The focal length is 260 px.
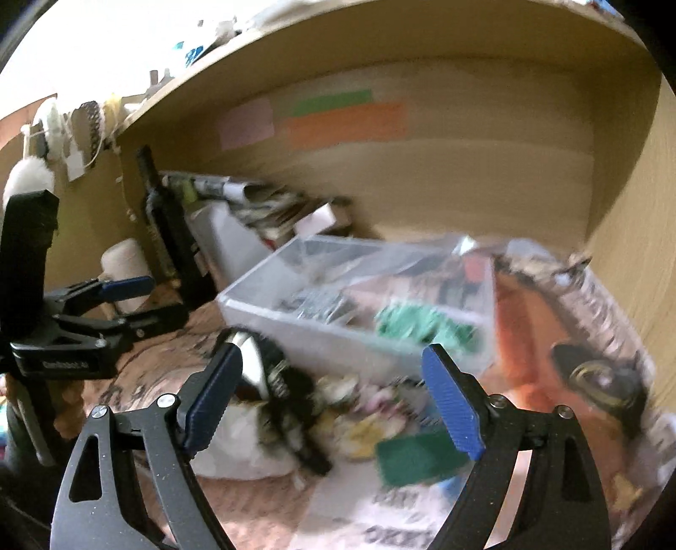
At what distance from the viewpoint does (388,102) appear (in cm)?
32.5

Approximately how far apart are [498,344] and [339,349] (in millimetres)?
179

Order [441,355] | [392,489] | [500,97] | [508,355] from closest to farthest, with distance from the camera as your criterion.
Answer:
[441,355]
[392,489]
[508,355]
[500,97]

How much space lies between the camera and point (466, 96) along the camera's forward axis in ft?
0.88

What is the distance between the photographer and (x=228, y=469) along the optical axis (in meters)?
0.14

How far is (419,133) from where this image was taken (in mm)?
334

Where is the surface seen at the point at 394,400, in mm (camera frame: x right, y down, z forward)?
(49, 93, 183)

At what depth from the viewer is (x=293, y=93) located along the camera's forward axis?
0.37m

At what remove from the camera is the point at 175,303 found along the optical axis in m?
0.15

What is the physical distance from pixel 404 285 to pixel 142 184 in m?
0.52

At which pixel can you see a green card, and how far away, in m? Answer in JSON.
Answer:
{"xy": [418, 456], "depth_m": 0.131}

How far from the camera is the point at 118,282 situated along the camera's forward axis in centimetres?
17.9

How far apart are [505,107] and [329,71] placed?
27.5 cm

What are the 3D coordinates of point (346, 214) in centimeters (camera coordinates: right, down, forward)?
(2.6, -11.6, 45.1)

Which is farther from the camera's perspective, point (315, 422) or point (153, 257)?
point (153, 257)

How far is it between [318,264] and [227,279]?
15.0cm

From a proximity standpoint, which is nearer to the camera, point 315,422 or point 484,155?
point 315,422

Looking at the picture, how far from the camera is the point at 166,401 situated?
6.7 centimetres
